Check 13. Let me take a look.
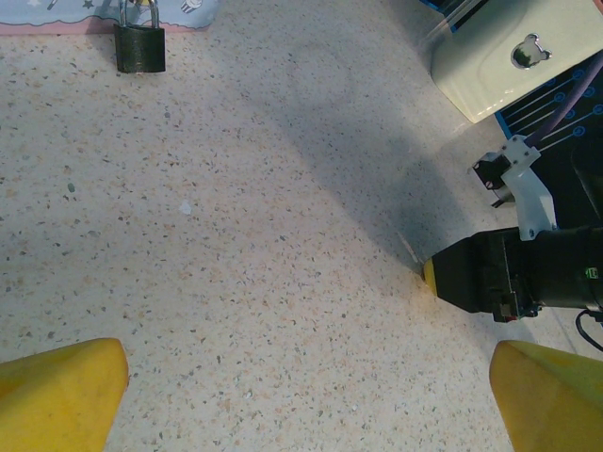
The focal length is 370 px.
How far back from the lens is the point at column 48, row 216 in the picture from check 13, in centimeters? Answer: 19
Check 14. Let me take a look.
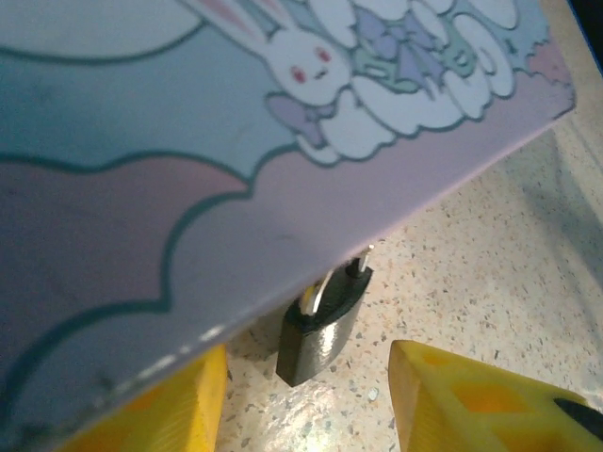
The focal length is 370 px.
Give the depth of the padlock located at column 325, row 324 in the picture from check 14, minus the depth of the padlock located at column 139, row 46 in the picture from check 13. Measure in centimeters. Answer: -14
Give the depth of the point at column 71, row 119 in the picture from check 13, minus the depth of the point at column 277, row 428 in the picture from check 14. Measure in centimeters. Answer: 11
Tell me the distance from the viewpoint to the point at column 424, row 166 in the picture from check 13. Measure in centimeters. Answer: 45
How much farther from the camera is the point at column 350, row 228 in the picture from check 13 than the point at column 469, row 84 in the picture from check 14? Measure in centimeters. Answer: 25
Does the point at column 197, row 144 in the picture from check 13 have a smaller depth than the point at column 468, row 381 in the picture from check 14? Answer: No
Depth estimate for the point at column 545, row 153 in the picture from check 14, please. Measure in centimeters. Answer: 29
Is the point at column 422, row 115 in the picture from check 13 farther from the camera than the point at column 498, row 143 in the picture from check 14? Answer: Yes
